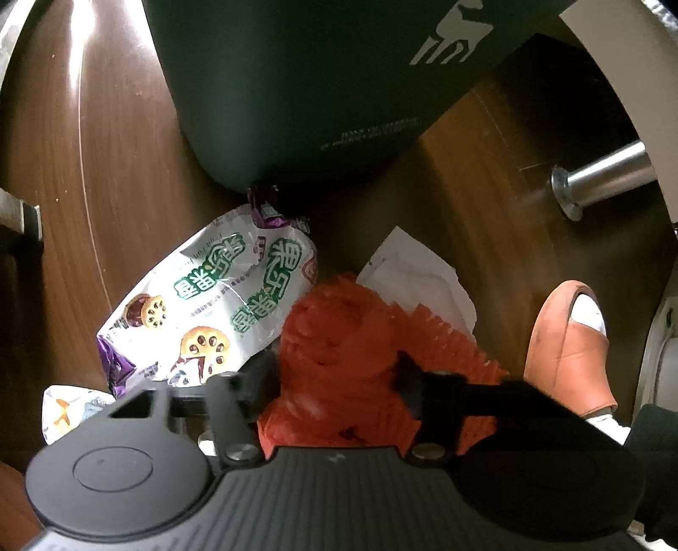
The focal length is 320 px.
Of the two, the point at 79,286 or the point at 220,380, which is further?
the point at 79,286

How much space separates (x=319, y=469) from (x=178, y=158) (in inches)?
8.58

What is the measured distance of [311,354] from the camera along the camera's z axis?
12.9 centimetres

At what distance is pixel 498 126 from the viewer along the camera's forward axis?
0.947 feet

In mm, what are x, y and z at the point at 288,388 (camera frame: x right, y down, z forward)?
(-20, 44, 126)

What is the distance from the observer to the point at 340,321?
13.6 centimetres

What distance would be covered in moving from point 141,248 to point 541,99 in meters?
0.51

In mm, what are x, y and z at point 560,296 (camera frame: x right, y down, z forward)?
(230, 15, 269)

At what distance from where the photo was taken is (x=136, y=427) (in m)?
0.06

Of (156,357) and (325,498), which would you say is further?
(156,357)

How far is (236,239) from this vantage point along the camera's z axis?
0.18m

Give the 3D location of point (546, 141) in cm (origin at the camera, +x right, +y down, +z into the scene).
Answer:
(27.0, -18.1, 31.4)

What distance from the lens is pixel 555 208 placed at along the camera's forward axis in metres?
0.30

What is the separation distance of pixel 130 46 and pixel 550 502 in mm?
388

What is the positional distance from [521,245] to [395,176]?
0.15 meters

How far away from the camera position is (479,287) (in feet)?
0.82

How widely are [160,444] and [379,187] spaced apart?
0.22 metres

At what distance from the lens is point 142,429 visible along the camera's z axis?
0.06m

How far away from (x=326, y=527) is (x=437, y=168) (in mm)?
270

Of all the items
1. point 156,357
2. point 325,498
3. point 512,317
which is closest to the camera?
point 325,498

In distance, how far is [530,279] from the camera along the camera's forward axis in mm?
271

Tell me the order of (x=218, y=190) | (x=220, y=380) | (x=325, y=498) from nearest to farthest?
(x=325, y=498), (x=220, y=380), (x=218, y=190)

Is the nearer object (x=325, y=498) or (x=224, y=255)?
(x=325, y=498)
